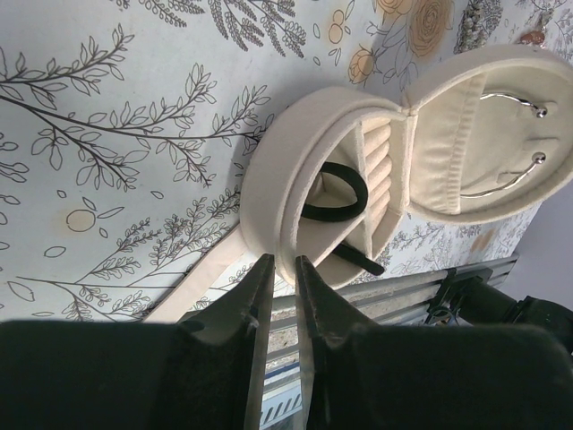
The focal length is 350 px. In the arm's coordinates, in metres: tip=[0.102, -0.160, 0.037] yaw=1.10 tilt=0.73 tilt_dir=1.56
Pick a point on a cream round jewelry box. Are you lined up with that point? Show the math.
Cream round jewelry box: pixel (474, 150)
Where the gripper would land if lowered vertically: (261, 248)
Offset right in the image ~ 0.129 m
Offset up in the image ~ 0.024 m
Image right, in the arm's axes = (cos(yaw), sin(yaw)) = (cos(1.10), sin(1.10)) = (0.454, 0.891)
Image up, in the arm's axes = (-sin(yaw), cos(yaw)) = (-0.891, 0.454)
Move = offset right * image right + offset up * image up = 0.129 * (0.454, 0.891) + 0.024 * (-0.891, 0.454) = (0.037, 0.126) m
Goal = tip + move = (0.102, -0.160) + (0.037, 0.126) = (0.139, -0.034) m
Length of the move = sqrt(0.037**2 + 0.126**2) = 0.131 m
Lined up (within 0.02 m)? 0.131 >= 0.02, so no
